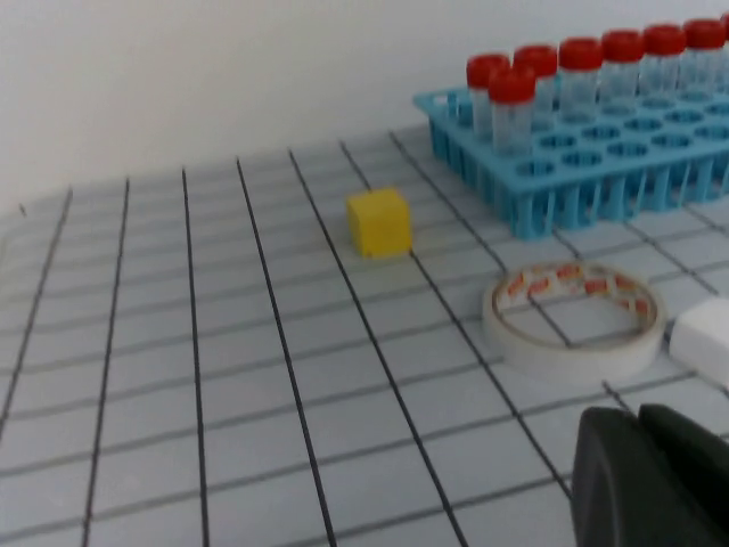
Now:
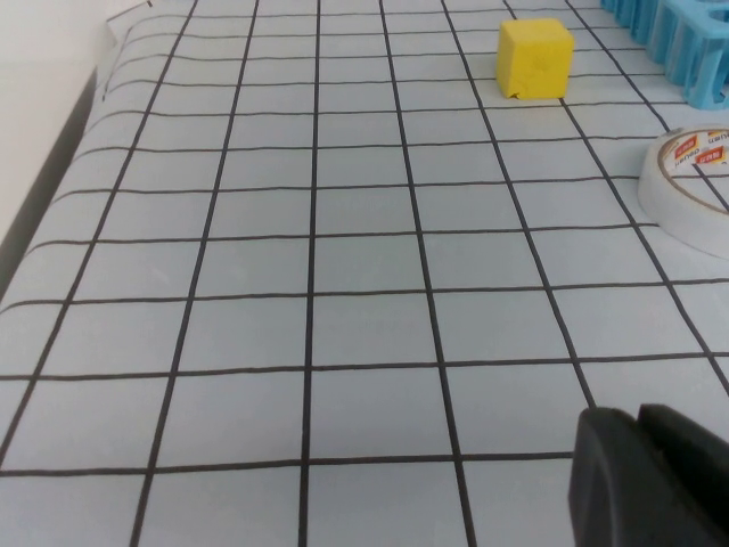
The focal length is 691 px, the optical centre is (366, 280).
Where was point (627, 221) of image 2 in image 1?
[476, 360]
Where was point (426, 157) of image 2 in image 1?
[299, 326]
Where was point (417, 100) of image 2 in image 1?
[284, 270]
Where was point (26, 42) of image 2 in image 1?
out of view
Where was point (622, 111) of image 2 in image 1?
[463, 255]
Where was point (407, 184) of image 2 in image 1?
[283, 355]
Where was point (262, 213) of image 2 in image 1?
[150, 412]
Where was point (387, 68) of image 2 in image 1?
[255, 244]
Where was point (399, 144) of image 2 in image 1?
[272, 317]
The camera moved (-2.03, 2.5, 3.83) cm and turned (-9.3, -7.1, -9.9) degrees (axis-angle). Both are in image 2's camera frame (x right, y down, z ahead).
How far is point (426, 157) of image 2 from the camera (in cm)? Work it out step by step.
Same point in image 1: (299, 326)
Lens distortion: small
Without the rotation = (299, 326) rotated by (9.3, 7.1, 9.9) degrees = (387, 209)
Parallax in y = 209 - 157 = 52 px
Pixels from centre = 209 - 280 = -71 px
Depth = (focal length * move down - pixels from centre * move ahead) / parallax = (691 * 2.5 - (-71) * 3.83) / 52 = (1727.5 - (-271.93)) / 52 = 1999.43 / 52 = 38.5 cm
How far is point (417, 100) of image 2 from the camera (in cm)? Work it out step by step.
Same point in image 1: (284, 270)
Lens distortion: small
Without the rotation = (284, 270) rotated by (9.3, 7.1, 9.9) degrees = (382, 151)
Parallax in y = 151 - 100 = 51 px
Pixels from centre = 151 - 280 = -129 px
Depth = (focal length * move down - pixels from centre * move ahead) / parallax = (691 * 2.5 - (-129) * 3.83) / 51 = (1727.5 - (-494.07)) / 51 = 2221.57 / 51 = 43.6 cm
